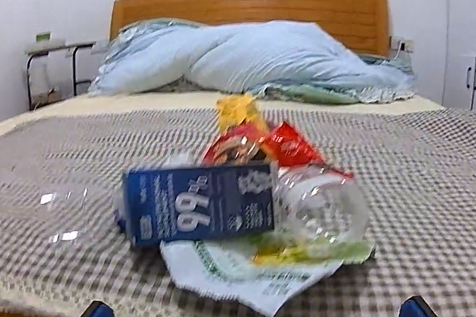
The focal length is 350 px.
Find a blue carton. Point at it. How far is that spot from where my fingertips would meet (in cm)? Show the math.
Where the fingertips would meet: at (262, 298), depth ≈ 12.9 cm
Blue carton: at (198, 203), depth ≈ 28.2 cm
Ahead = object depth - fingertip depth = 28.2 - 12.9 = 15.3 cm
Right of the fingertips ≈ -5.0 cm
Down from the fingertips ≈ -3.5 cm
Distance = √(ahead² + right² + down²) = √(15.3² + (-5.0)² + (-3.5)²) = 16.5 cm
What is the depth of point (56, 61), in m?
1.856
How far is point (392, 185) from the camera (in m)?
0.489
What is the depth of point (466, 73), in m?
1.739
